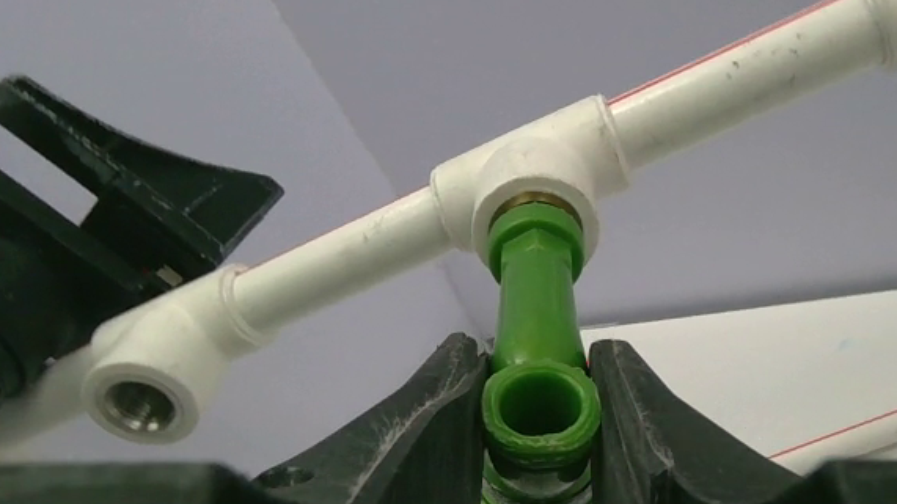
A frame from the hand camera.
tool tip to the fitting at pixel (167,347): 154 mm
